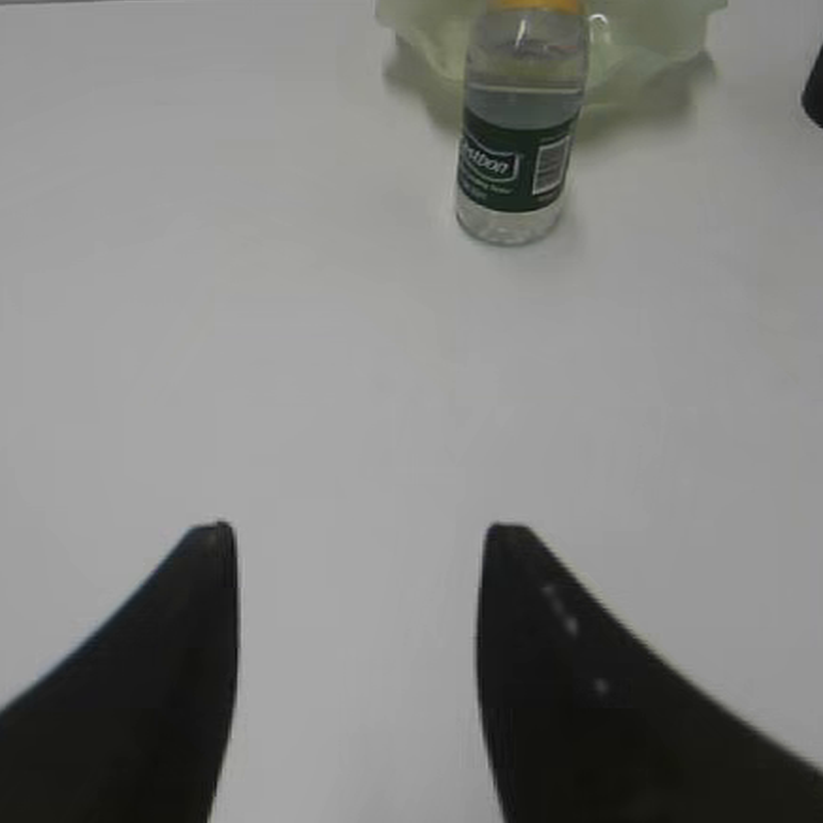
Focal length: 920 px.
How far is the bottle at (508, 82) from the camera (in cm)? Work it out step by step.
Real size ≈ 5.7 cm
Opposite edges: (464, 78), (584, 89)
Size in pixels = sqrt((584 - 464)^2 + (89 - 78)^2) = 121 px
Depth = focal length * real size / size in pixels = 920 * 5.7 / 121 = 43.3 cm
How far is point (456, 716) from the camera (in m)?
0.337
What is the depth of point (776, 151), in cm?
55.5
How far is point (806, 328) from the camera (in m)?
0.459
